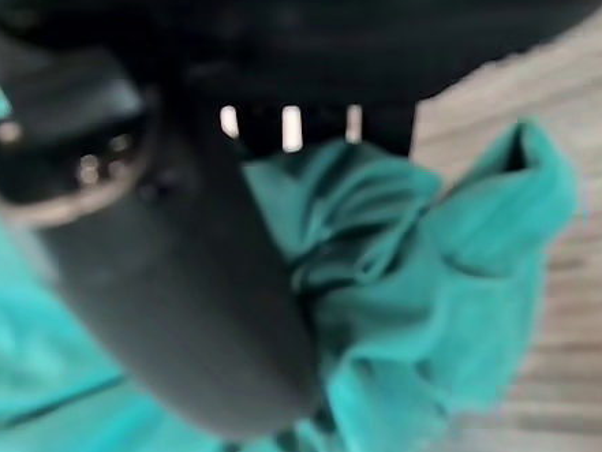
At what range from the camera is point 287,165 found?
92 mm

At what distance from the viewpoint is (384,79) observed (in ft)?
0.201

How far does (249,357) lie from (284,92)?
0.044 metres

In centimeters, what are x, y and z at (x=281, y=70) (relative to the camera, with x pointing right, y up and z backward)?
(-0.3, 2.3, -5.9)

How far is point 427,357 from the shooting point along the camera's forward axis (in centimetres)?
9.2

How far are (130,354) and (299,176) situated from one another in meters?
0.047

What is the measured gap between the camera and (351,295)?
84 mm

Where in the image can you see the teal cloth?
(457, 230)

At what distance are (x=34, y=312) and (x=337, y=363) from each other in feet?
0.200

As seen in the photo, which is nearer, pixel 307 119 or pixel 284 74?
pixel 284 74

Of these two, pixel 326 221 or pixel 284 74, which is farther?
pixel 326 221

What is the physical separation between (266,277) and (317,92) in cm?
3.1

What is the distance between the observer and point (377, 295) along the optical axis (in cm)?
8.4

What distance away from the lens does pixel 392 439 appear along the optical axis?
9.0 cm

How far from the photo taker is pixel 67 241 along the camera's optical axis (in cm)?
5.2

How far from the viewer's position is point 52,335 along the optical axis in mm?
86

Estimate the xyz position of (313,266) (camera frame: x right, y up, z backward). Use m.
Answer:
(0.003, -0.008, -0.085)
